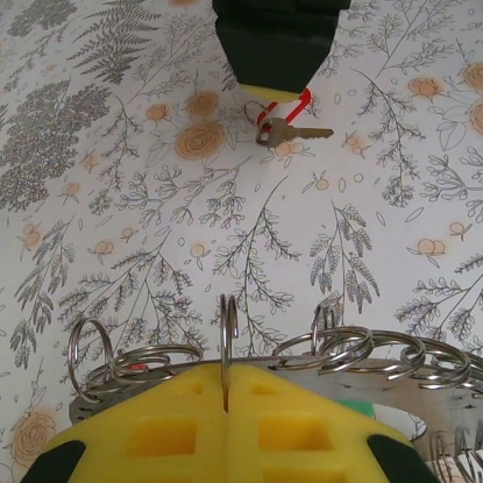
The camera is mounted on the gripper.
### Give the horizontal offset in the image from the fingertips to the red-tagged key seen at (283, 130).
right 45 mm

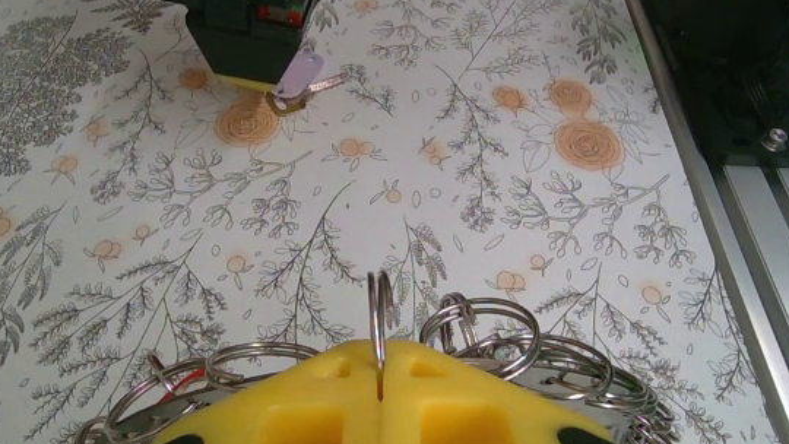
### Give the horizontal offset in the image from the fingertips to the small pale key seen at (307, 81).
left 42 mm

